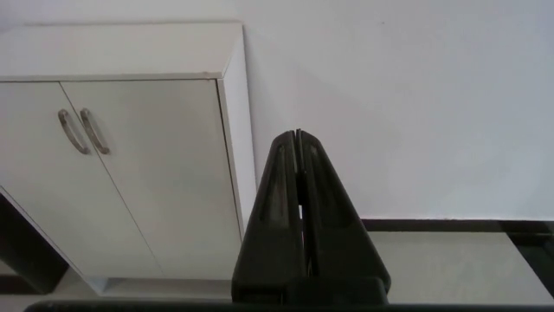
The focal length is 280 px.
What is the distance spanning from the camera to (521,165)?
103.3 cm

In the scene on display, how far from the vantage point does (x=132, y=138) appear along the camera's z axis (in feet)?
1.97

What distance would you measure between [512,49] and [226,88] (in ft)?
2.57

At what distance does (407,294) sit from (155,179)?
1.01 metres

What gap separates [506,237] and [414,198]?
1.581 ft

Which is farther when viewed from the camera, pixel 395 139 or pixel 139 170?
pixel 395 139

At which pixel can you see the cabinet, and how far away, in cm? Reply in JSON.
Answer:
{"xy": [130, 148], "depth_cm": 62.1}

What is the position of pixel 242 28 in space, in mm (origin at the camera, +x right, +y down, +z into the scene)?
(-86, -333, 745)

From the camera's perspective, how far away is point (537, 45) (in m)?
0.75

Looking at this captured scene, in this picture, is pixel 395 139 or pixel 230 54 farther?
pixel 395 139

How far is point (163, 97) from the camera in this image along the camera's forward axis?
535mm

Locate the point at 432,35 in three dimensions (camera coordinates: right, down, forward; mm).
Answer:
(416, -313, 743)

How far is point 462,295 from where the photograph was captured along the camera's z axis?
42.47 inches

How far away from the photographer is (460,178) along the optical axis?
1.09 m

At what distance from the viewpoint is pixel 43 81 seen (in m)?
0.52

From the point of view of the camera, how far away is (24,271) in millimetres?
1015

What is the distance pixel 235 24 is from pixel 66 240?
83.7 cm
